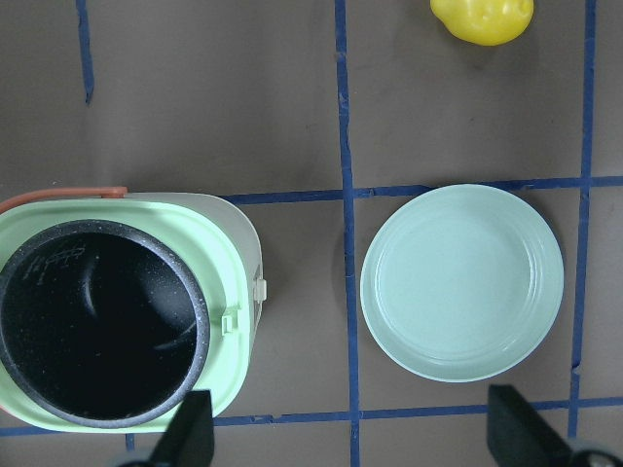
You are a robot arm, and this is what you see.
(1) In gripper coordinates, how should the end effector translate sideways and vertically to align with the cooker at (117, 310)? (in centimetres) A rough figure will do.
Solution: 19 to the left / 3 down
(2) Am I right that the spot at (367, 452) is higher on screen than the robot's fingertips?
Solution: no
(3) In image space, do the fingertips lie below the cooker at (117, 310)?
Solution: yes
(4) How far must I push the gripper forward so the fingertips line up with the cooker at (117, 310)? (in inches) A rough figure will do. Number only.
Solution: 9
